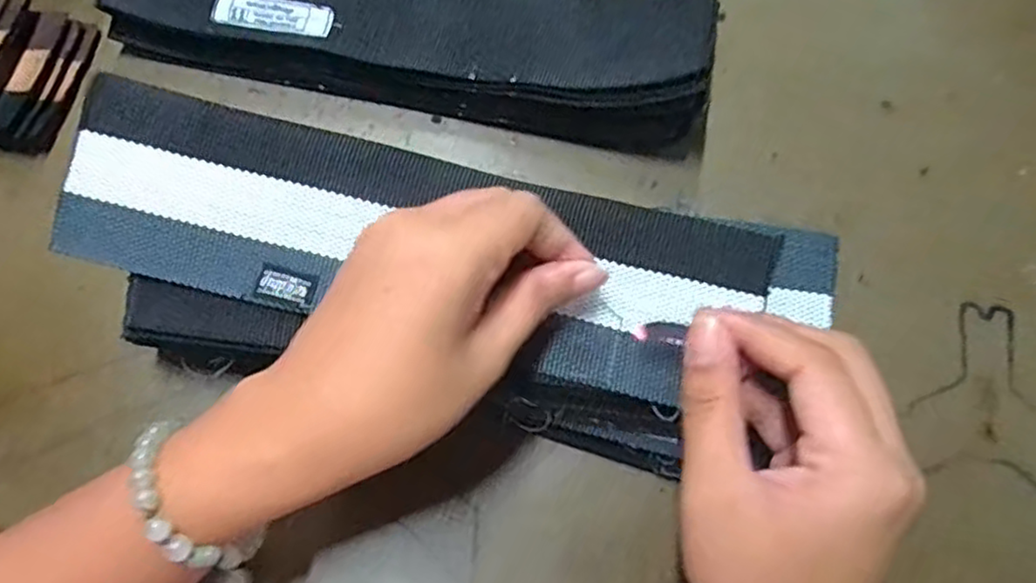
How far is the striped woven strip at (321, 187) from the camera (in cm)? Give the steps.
Edge pixels: (72, 152), (833, 321)
Actual span: about 30.9 cm
Span in the image = sqrt((833 - 72)^2 + (321 - 152)^2) = 780 px
Focal length: about 690 px
Depth = focal length * actual span / span in the image = 690 * 30.9 / 780 = 27.3 cm
